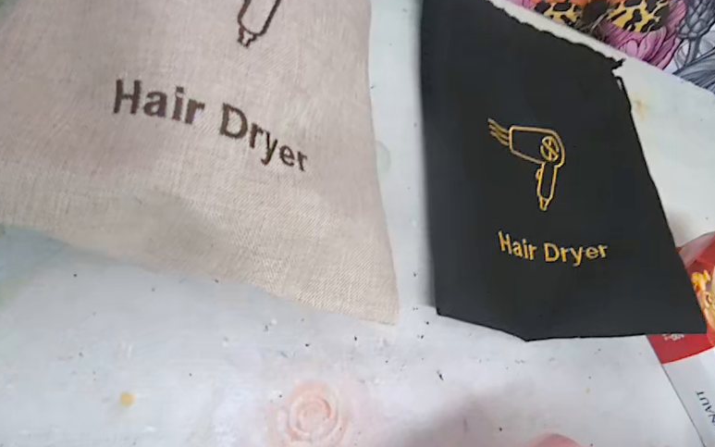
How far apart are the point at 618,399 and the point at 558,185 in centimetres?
15.6

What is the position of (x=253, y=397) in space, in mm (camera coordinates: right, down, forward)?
(-49, 80, 298)

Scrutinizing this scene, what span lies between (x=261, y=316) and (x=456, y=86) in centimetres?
22.1

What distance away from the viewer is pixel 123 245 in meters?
0.26

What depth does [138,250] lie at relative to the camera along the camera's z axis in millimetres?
259

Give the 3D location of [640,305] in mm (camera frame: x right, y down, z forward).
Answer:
(199, 55, 418)

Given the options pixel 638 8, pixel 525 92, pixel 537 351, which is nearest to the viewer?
pixel 537 351

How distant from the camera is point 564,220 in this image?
45.5cm

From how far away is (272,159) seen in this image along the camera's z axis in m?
0.28

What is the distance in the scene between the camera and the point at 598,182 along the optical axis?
0.48 m

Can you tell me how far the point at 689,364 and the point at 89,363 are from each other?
41.0cm

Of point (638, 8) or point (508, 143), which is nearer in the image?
point (508, 143)

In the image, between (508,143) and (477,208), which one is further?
(508,143)

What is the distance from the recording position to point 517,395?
0.38 m

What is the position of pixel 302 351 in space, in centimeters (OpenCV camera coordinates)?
(-2.8, 6.3, 32.0)

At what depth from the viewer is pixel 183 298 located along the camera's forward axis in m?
0.30

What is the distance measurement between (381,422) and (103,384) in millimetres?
137

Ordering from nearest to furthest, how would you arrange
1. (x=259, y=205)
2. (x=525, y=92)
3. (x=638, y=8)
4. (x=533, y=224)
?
(x=259, y=205)
(x=533, y=224)
(x=525, y=92)
(x=638, y=8)

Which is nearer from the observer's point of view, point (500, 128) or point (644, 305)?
point (644, 305)

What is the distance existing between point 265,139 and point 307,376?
113 mm

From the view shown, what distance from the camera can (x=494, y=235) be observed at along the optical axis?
16.52 inches

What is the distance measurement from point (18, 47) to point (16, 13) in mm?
20

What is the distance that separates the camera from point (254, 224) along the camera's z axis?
26.7 centimetres
